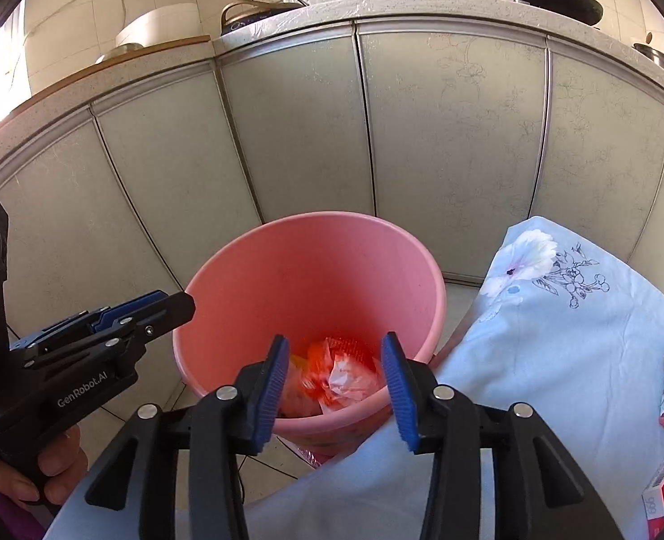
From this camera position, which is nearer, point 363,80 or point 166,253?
point 363,80

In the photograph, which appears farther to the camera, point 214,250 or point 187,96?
point 214,250

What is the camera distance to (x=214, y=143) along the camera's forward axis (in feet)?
2.036

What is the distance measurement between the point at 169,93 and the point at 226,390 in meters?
0.660

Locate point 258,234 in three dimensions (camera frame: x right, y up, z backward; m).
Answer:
(-0.078, 0.038, -0.288)

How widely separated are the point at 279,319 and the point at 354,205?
0.458 m

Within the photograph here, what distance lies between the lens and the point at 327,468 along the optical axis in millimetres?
124

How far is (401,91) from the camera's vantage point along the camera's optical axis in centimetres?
47.0

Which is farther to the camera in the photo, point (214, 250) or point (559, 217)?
point (214, 250)

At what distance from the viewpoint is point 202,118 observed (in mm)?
559

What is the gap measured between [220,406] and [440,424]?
0.063m

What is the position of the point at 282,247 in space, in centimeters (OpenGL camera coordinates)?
(-5.5, 2.5, -30.4)

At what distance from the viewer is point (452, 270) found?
74.0 cm

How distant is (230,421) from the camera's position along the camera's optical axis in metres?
0.067

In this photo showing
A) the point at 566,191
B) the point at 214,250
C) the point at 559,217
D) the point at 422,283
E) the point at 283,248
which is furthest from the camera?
the point at 214,250

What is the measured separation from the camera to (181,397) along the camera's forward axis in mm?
617

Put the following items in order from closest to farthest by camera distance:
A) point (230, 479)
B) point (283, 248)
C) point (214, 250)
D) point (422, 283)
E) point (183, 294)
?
point (230, 479) → point (183, 294) → point (422, 283) → point (283, 248) → point (214, 250)

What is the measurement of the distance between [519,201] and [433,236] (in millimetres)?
248

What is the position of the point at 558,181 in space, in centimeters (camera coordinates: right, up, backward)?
(50.8, 19.8, -44.0)

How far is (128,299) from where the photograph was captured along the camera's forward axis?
0.463 m

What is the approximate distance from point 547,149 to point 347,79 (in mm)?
456

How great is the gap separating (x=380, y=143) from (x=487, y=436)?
614mm

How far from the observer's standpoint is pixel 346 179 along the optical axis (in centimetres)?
67.1
